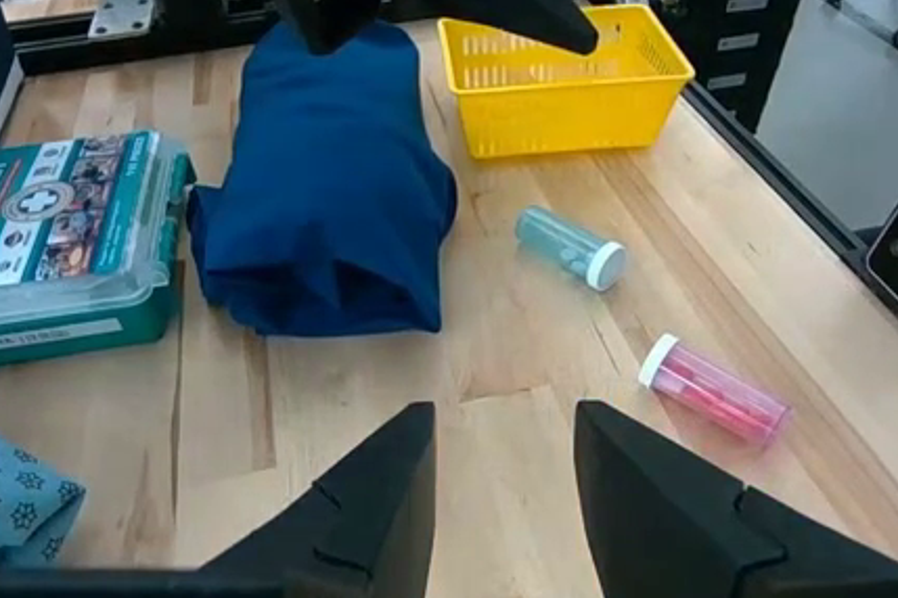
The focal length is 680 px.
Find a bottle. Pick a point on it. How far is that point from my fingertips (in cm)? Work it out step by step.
Where the fingertips would meet: pixel (510, 426), depth ≈ 11.0 cm
Bottle: pixel (593, 258), depth ≈ 35.3 cm
Forward = object depth − fingertip depth = 35.3 − 11.0 = 24.3 cm
Right of the fingertips ≈ 6.6 cm
Down from the fingertips ≈ -4.5 cm
Distance = √(forward² + right² + down²) = √(24.3² + 6.6² + (-4.5)²) = 25.6 cm
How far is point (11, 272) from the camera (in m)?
0.324
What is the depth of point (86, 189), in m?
0.369
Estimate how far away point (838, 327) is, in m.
0.343
